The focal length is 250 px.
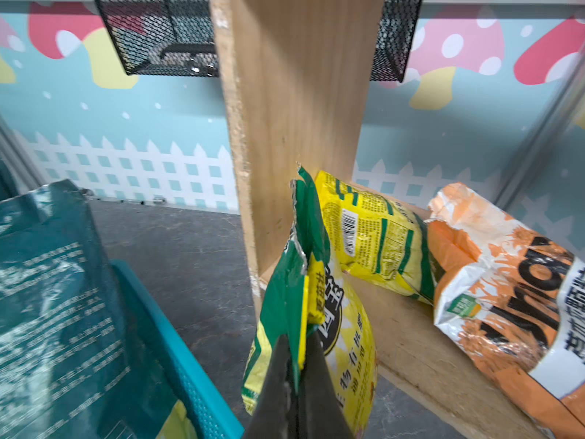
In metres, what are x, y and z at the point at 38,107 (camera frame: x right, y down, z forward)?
(-0.595, -0.245, 0.577)

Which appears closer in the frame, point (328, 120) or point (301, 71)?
point (301, 71)

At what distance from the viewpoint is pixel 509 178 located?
0.505 meters

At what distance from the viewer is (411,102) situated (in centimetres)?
46.2

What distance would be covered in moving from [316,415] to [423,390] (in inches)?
5.96

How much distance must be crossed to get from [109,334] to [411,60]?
21.95 inches

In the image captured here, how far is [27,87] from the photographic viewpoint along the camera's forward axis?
55.1cm

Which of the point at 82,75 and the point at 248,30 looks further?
the point at 82,75

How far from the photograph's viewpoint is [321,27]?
16.6 cm

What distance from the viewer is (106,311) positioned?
9.77 inches

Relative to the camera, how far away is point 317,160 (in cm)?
23.7

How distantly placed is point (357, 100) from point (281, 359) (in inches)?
10.01

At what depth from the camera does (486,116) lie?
45.4 cm

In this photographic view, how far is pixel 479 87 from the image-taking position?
0.427 meters

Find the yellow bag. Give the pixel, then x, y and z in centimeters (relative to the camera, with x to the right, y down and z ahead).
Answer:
(372, 236), at (6.7, 1.3, 20.5)

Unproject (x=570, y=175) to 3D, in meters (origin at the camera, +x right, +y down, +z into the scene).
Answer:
(0.476, -0.070, 0.410)

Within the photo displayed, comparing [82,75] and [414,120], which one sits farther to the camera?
[82,75]

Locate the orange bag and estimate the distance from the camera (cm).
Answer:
(520, 304), 14.8 cm

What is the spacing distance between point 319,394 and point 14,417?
27.2 centimetres
